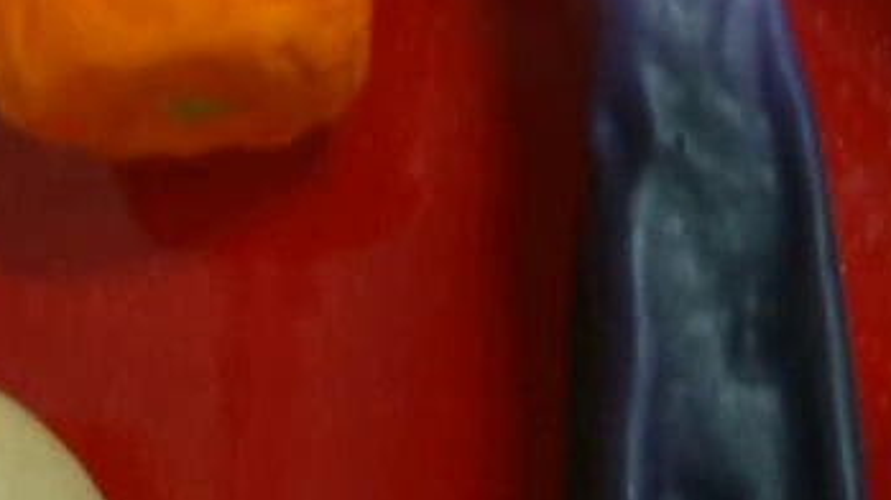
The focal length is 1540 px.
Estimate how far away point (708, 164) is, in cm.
16.1
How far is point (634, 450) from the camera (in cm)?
15.3
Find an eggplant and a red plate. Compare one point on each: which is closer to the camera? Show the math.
Eggplant: pixel (718, 460), depth ≈ 15.3 cm
Red plate: pixel (292, 350), depth ≈ 22.6 cm
Comparison: 15.3 < 22.6
Closer: eggplant
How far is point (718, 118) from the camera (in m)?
0.163
